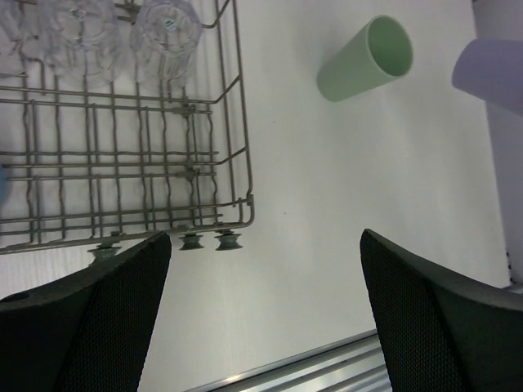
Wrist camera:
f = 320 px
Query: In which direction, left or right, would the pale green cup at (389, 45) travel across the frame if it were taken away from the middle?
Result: right
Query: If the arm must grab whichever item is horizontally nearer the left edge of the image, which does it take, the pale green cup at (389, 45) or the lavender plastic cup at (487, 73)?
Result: the pale green cup
